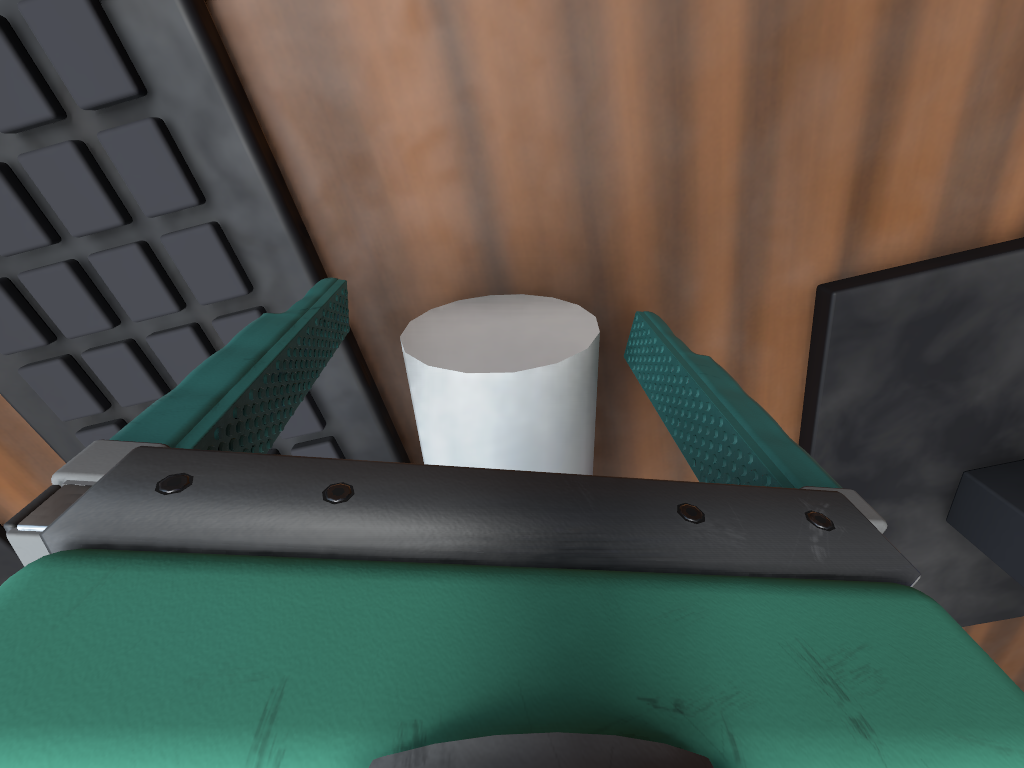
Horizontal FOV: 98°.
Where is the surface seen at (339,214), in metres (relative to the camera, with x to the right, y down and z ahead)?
(-0.084, -0.083, 0.220)

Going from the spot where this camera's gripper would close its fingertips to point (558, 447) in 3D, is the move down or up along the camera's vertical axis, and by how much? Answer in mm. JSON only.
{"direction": "down", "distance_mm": 56}

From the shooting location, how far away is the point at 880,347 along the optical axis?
255 mm

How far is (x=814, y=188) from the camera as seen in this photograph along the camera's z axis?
0.23 m

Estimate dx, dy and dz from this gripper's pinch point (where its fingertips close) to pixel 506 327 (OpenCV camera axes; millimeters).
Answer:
(6, 4, -3)

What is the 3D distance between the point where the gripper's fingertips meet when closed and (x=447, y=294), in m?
0.05

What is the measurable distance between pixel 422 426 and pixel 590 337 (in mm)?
84

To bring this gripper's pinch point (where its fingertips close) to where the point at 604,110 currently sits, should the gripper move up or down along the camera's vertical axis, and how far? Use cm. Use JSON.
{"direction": "up", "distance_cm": 9.5}

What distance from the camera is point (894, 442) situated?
291 millimetres

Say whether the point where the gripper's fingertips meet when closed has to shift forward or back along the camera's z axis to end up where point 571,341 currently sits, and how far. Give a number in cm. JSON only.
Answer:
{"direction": "back", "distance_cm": 1.9}

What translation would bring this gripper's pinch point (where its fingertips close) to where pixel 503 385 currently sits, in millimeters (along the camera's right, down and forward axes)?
(5, 30, -37)

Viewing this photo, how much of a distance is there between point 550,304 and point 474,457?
0.289 feet

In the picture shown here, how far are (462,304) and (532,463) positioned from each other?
0.09 meters

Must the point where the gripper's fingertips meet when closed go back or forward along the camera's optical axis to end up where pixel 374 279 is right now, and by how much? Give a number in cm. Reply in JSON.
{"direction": "forward", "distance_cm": 3.0}

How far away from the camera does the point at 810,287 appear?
25.1 cm

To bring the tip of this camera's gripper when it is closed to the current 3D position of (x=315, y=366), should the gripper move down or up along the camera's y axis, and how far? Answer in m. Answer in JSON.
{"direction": "down", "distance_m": 0.023}

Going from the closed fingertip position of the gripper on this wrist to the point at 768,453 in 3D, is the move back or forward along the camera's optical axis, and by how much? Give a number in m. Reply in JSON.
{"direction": "back", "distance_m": 0.091}

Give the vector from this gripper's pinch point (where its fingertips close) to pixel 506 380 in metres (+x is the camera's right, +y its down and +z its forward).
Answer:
(0.006, 0.028, -0.038)

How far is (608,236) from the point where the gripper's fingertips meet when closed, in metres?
0.08

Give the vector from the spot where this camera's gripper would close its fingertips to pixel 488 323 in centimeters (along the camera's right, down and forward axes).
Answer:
(-0.2, 0.1, 0.3)
